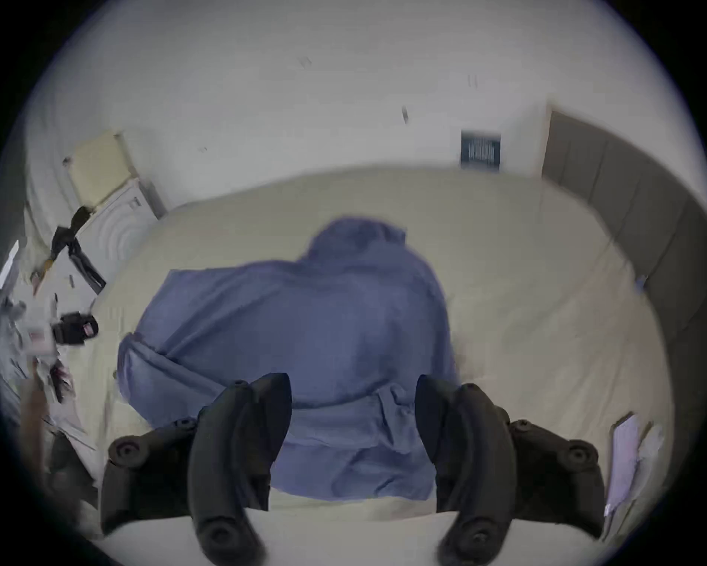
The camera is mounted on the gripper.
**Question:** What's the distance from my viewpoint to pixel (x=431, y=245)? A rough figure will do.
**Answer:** From the viewpoint of this photo, pixel (x=431, y=245) is 37 centimeters away.

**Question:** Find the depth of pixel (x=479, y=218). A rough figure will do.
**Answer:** Pixel (x=479, y=218) lies at roughly 42 centimeters from the camera.

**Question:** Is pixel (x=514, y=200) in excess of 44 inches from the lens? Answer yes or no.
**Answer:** No.

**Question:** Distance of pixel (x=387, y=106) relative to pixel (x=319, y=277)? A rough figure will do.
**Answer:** Measured point to point, pixel (x=319, y=277) and pixel (x=387, y=106) are 72 centimeters apart.

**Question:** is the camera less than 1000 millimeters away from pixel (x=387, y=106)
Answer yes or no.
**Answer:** Yes.

